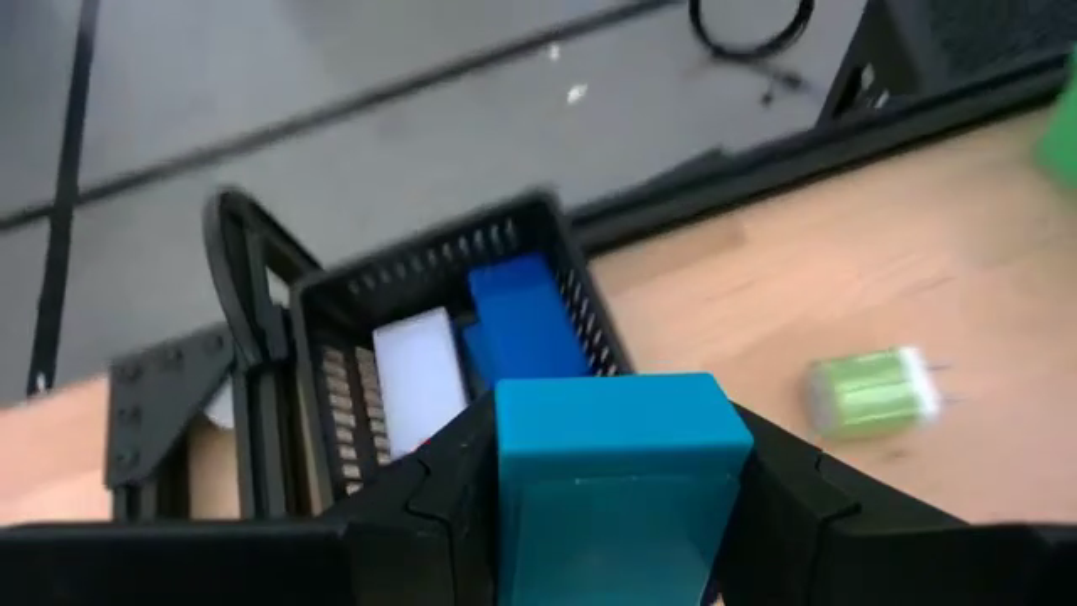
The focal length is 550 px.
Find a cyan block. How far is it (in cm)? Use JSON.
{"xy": [621, 446], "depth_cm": 7.3}
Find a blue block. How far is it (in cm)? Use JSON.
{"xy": [524, 320], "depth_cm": 21.2}
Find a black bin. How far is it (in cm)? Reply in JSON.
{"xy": [445, 298], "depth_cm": 23.6}
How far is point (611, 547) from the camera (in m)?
0.081
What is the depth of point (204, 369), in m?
0.237
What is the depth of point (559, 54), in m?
1.452
